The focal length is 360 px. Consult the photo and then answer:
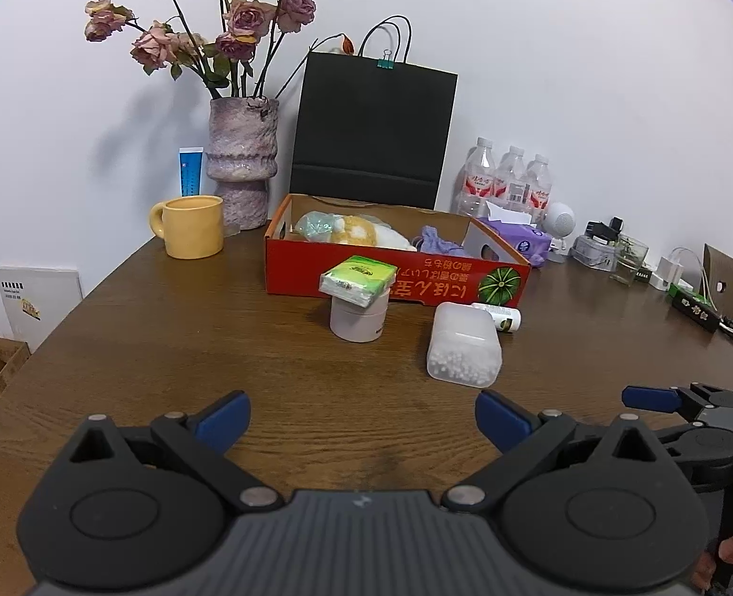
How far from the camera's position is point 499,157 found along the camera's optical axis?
0.69 m

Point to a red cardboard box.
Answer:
(395, 279)

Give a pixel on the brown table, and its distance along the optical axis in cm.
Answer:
(177,358), 28.6 cm

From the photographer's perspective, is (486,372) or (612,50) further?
(612,50)

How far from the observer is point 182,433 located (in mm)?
80

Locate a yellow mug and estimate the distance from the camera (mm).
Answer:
(191, 227), 453 mm

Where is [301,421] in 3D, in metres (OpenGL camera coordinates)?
(-0.048, -0.091, -0.247)

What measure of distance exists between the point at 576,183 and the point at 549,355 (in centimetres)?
58.6

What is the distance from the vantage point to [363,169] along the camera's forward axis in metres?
0.57

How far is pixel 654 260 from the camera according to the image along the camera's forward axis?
85.4 cm

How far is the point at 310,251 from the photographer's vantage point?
1.268 ft

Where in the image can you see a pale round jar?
(358, 320)

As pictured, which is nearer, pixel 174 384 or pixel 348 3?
pixel 174 384

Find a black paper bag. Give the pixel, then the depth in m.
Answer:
[372,135], 0.546 m

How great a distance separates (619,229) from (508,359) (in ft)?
2.36

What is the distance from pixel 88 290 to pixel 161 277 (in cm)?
57.3

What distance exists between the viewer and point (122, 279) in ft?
1.30

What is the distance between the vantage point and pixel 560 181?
728 millimetres

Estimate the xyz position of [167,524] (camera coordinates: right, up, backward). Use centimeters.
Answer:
(-3.4, -3.9, -4.5)

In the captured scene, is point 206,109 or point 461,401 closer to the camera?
point 461,401

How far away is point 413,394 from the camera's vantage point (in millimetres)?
291

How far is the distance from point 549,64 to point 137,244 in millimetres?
1034

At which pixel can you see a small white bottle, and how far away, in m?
[502,316], 0.392 m
